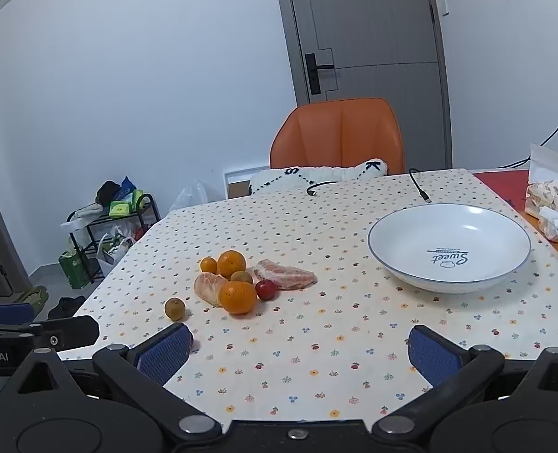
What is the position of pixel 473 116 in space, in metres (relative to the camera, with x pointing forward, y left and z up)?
(1.472, -0.979, 0.576)

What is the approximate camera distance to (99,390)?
0.247 feet

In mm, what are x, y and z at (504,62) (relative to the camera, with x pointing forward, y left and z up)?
(1048, -905, 691)

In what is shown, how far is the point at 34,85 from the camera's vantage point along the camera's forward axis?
72.38 inches

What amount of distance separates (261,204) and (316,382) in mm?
499

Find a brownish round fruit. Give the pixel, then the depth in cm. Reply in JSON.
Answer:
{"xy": [175, 309], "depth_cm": 39.1}

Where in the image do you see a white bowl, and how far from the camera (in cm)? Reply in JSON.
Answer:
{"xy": [450, 248], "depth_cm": 41.5}

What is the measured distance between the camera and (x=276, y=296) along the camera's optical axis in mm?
408

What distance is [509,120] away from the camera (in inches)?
44.47

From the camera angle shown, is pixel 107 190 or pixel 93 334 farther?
pixel 107 190

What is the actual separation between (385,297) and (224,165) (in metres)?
1.79

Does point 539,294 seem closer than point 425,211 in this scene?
Yes

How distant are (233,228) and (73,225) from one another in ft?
6.17

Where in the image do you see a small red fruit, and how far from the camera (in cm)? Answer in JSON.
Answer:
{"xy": [265, 290], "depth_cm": 40.1}

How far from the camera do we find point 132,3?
5.361ft

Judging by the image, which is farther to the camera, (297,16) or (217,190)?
(217,190)

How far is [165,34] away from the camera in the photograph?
5.648 feet

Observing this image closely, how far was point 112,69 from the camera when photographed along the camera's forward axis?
1.81 metres

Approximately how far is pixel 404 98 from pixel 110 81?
5.924 ft

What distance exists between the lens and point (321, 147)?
1.19 meters
